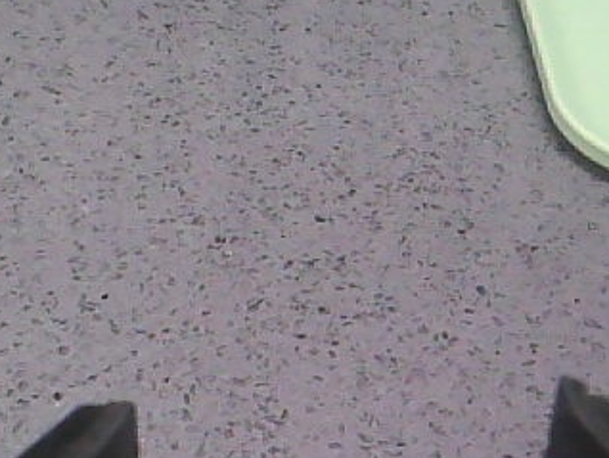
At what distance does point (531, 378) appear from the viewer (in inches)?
10.09

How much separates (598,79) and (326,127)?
106 mm

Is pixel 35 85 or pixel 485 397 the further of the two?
pixel 35 85

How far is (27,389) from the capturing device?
24.0cm

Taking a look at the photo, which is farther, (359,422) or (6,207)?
(6,207)

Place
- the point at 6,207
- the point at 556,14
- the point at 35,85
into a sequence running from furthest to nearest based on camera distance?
the point at 556,14 > the point at 35,85 > the point at 6,207

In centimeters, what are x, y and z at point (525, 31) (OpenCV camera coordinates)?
(8.4, -7.5, 35.7)

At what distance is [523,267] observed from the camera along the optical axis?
0.28m

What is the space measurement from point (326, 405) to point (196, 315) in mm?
44

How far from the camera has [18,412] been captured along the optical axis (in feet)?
0.77

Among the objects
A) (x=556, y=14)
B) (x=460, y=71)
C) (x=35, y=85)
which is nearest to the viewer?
(x=35, y=85)

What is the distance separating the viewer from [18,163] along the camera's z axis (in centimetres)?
28.8

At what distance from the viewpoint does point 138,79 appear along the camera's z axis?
0.32 meters

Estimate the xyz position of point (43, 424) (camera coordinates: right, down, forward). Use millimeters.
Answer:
(-64, 48, 234)

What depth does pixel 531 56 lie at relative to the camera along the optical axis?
34.7 cm

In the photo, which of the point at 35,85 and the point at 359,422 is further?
the point at 35,85

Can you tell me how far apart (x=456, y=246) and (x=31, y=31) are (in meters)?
0.16

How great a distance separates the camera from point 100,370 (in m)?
0.24

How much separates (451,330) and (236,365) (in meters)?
0.06

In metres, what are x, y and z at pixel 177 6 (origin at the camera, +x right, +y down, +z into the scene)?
(-0.046, -0.081, 0.345)

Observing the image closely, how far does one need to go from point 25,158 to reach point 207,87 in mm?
65

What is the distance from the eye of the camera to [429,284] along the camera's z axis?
273mm

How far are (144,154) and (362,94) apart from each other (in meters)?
0.08
